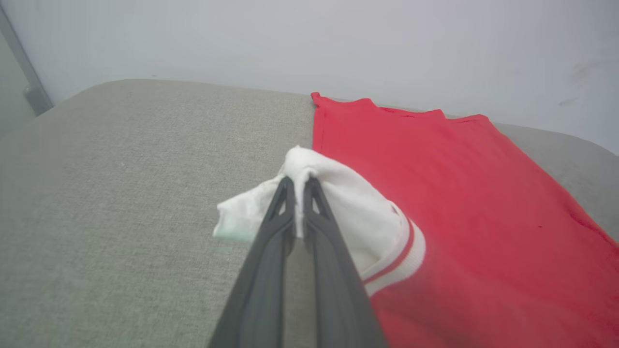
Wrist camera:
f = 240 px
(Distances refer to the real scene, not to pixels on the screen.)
1. Measure the straight-line distance from point x=82, y=183 to point x=245, y=137.
17.2 cm
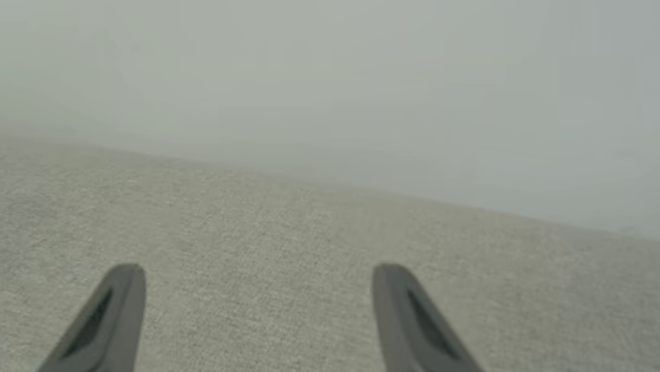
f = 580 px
2. Measure the straight-line distance from point x=430, y=181 to point x=509, y=52.
12.2 cm
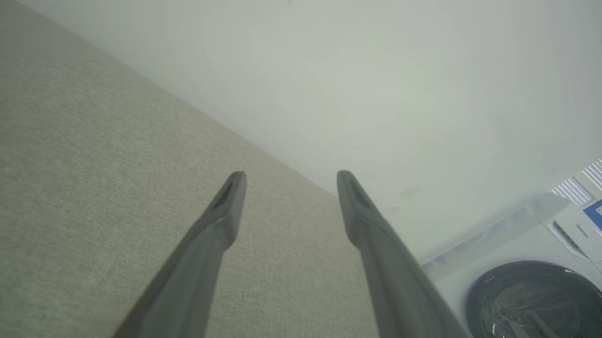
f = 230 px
3. Measure the straight-line distance from point x=551, y=139 to point x=114, y=122.
124.0 cm
